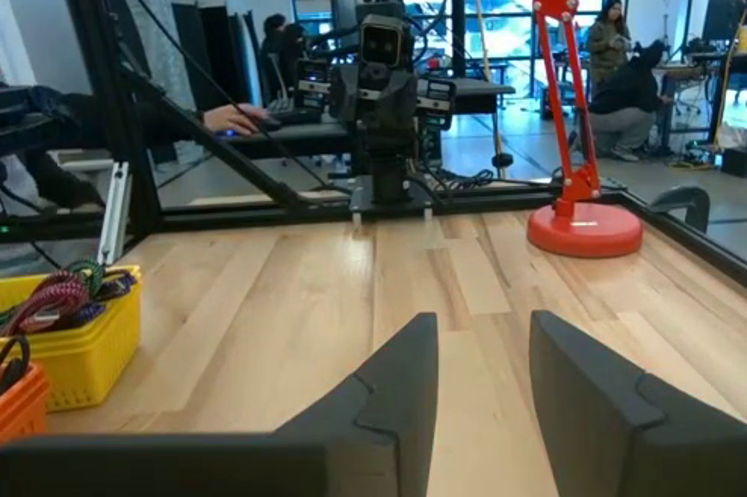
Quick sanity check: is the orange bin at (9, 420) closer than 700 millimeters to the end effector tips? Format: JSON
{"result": true}
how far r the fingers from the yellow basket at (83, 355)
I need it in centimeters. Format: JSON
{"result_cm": 34.9}
